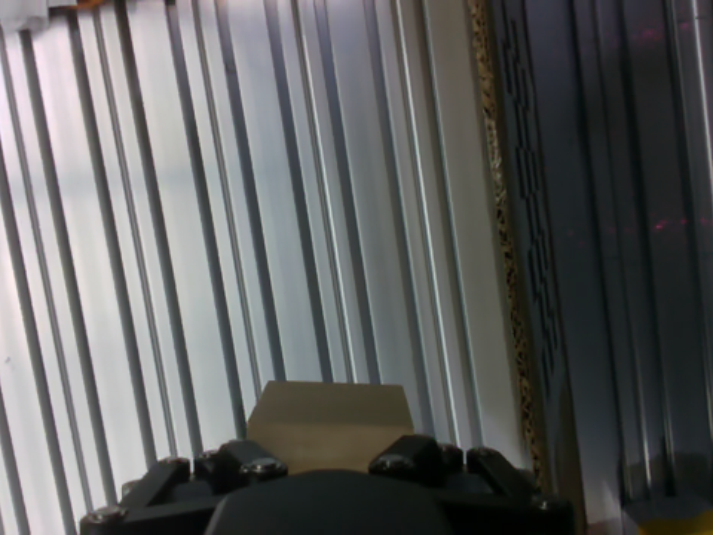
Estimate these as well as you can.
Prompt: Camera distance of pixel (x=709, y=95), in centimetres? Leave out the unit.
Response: 56.1

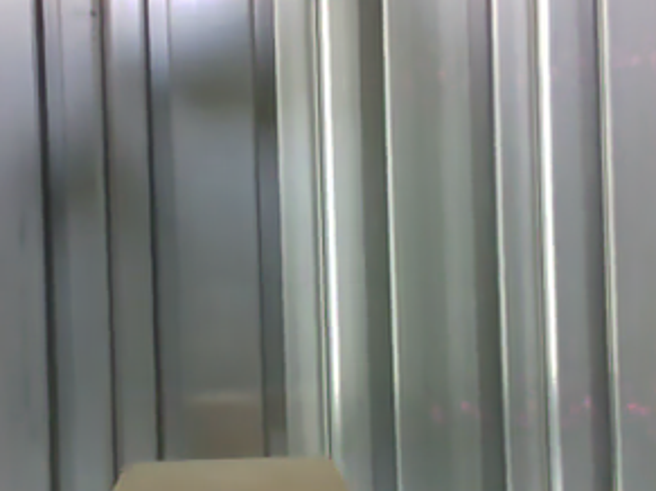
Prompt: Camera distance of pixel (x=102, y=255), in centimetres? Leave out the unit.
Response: 36.9

